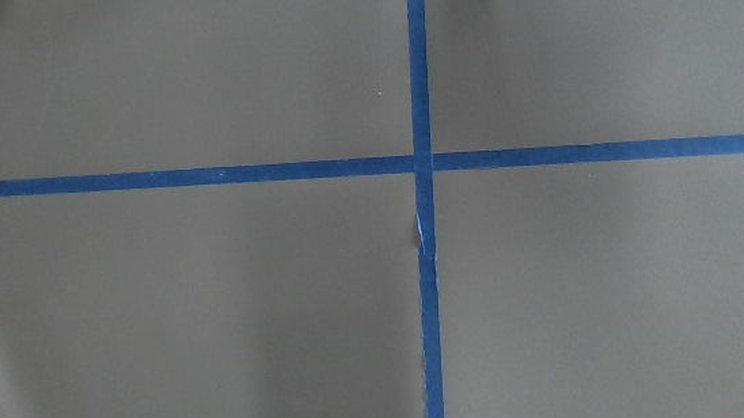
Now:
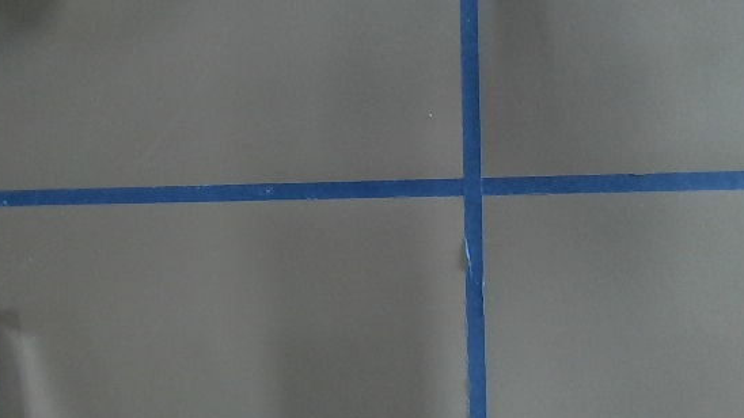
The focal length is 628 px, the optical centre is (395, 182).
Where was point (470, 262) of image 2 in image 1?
[422, 238]
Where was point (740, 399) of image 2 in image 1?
[692, 364]
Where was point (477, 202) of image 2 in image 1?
[427, 178]
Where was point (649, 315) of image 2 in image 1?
[600, 284]
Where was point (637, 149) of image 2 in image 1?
[584, 121]
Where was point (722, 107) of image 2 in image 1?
[666, 76]
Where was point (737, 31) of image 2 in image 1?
[679, 0]
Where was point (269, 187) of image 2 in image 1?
[222, 171]
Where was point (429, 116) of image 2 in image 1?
[379, 94]
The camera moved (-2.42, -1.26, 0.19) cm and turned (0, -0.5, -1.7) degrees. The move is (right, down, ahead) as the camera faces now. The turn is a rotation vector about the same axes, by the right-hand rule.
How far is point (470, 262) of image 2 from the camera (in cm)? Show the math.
Match in image 1: (422, 238)
Lens distortion: small
Corrected for the turn = (422, 238) rotated by (0, 0.5, 1.7) degrees = (426, 239)
Shift in x = 426 - 470 = -44 px
Pixels from centre = 426 - 395 = 31 px
Depth = (focal length · move right - pixels from centre · move ahead) / shift = (628 · (-2.42) - 31 · 0.19) / (-44) = (-1519.76 - 5.89) / (-44) = -1525.65 / (-44) = 34.7 cm
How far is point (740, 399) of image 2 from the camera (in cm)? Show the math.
Match in image 1: (692, 364)
Lens distortion: small
Corrected for the turn = (692, 364) rotated by (0, 0.5, 1.7) degrees = (693, 374)
Shift in x = 693 - 740 = -47 px
Pixels from centre = 693 - 395 = 298 px
Depth = (focal length · move right - pixels from centre · move ahead) / shift = (628 · (-2.42) - 298 · 0.19) / (-47) = (-1519.76 - 56.62) / (-47) = -1576.38 / (-47) = 33.5 cm
